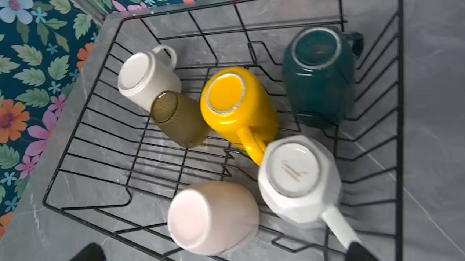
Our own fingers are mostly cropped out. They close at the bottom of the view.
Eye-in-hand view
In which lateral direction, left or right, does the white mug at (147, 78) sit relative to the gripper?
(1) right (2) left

2

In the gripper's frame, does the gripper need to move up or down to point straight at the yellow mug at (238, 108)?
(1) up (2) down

2

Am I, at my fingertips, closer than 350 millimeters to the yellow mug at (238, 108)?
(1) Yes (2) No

1

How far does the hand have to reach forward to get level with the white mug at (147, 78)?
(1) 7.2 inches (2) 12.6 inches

2

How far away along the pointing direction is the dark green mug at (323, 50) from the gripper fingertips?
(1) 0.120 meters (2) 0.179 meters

2

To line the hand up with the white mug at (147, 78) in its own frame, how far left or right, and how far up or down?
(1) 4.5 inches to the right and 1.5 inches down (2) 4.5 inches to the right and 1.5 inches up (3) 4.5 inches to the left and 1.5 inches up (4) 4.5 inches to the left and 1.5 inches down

4

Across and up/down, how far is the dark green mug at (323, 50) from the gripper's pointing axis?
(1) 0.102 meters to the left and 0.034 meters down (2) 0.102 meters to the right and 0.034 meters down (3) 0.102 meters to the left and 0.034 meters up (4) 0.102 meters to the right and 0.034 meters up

4

